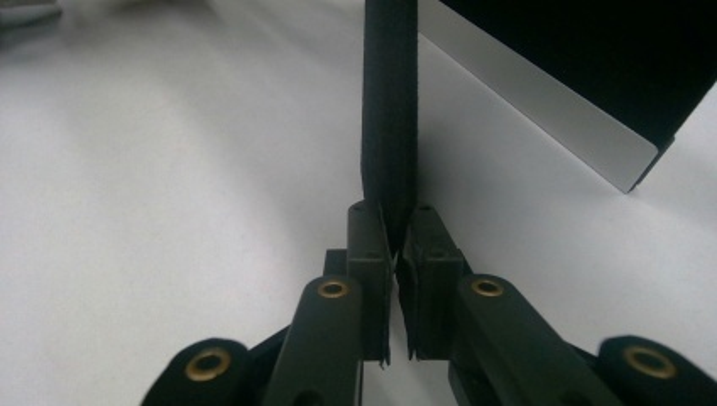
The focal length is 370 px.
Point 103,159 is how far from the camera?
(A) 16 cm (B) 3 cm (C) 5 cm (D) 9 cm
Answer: (A)
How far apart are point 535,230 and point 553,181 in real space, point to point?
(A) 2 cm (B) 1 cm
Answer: (A)
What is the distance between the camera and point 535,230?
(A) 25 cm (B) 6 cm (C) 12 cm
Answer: (C)
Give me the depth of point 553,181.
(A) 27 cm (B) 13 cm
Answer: (B)
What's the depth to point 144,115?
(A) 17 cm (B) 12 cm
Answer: (A)
